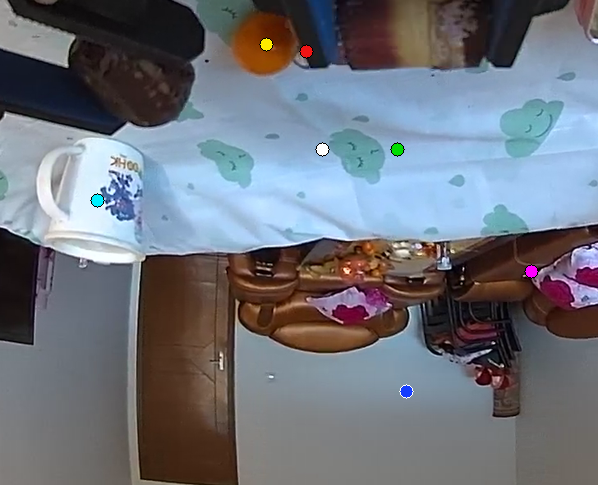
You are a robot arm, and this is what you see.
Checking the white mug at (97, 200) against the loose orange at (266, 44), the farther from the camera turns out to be the white mug.
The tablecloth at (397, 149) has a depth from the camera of 1.3 feet.
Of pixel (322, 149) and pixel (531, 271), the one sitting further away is pixel (531, 271).
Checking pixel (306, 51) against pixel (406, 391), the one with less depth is pixel (306, 51).
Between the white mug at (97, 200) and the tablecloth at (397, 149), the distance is 0.9 feet.
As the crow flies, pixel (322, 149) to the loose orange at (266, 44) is 0.6 feet.
